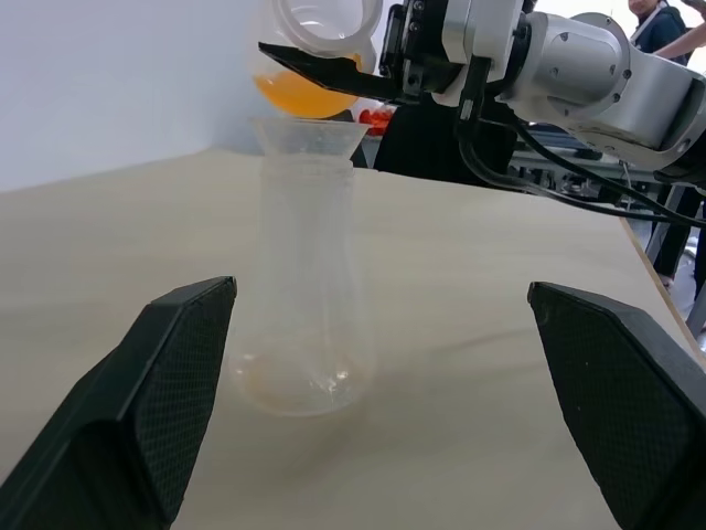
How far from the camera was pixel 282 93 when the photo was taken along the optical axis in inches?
11.39

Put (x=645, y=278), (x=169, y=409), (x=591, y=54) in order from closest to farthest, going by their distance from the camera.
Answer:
(x=169, y=409)
(x=591, y=54)
(x=645, y=278)

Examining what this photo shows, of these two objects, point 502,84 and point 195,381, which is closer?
point 195,381

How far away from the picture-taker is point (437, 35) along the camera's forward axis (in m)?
0.24

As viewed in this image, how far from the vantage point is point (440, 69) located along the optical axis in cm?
25.0

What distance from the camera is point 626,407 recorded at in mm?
67

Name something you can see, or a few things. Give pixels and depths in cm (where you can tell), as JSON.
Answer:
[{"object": "funnel", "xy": [310, 134]}, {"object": "orange liquid", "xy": [303, 98], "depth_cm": 29.0}]

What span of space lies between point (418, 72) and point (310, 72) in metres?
0.06

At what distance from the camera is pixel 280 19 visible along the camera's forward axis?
0.24 metres

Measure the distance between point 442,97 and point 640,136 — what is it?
0.411 ft

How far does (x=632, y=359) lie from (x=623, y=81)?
0.25m

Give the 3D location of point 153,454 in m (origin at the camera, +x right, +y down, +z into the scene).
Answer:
(-0.028, 0.027, 0.062)

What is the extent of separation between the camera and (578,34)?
0.24 metres

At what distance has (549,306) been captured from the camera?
9.4cm

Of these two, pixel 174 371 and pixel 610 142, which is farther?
pixel 610 142

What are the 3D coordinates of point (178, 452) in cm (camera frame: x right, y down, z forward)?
(-2.8, 3.0, 6.9)

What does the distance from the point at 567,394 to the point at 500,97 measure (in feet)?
0.73

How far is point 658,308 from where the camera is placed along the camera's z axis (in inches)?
16.86
